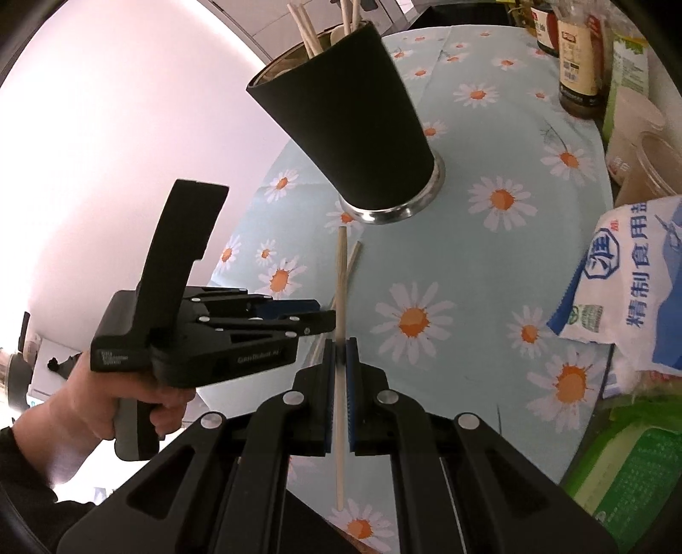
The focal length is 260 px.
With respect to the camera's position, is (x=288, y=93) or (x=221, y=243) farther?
(x=221, y=243)

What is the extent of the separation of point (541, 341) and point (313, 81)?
0.734 feet

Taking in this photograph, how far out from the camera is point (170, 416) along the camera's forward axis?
13.8 centimetres

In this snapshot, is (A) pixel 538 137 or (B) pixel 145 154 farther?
(B) pixel 145 154

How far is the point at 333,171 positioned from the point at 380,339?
142 mm

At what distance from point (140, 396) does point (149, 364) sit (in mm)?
24

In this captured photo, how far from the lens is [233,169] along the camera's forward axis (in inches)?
53.44

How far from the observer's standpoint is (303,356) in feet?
0.763

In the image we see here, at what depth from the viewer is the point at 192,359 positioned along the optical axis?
0.351 feet

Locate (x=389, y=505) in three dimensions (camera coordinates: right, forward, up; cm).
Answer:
(4.0, 14.3, -17.0)

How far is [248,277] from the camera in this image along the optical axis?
1.038ft

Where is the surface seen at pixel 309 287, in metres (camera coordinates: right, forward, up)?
(-0.029, 0.259, -0.005)

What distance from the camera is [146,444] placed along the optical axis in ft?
0.418

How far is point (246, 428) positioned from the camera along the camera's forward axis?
0.070 m

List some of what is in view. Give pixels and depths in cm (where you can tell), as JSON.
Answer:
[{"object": "black cup", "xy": [354, 123], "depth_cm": 15.1}, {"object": "table", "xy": [490, 273], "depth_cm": 17.4}, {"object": "salt bag", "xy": [630, 289]}, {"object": "green packet", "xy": [635, 473]}]

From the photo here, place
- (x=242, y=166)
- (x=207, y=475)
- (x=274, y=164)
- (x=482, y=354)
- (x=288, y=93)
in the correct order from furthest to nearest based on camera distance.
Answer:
(x=242, y=166) → (x=274, y=164) → (x=482, y=354) → (x=288, y=93) → (x=207, y=475)

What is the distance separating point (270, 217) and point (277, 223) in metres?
0.022

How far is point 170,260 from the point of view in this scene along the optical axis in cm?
10.6
